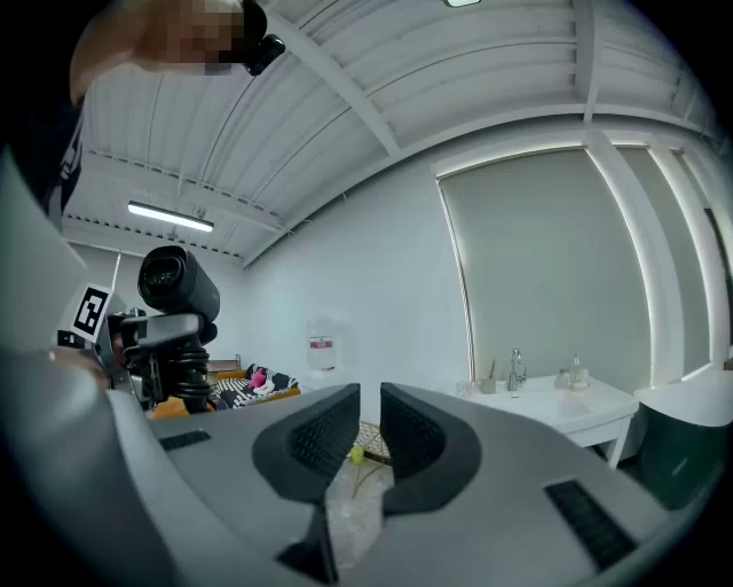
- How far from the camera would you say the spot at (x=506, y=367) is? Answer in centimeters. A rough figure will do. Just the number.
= 96
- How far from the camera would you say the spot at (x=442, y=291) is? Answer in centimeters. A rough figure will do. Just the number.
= 118
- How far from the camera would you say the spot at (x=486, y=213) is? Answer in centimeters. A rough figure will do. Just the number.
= 118
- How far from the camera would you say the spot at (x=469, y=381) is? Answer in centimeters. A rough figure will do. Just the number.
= 101
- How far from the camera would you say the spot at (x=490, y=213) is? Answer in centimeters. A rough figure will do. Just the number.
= 116
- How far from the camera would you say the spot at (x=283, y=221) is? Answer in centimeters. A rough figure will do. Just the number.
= 233
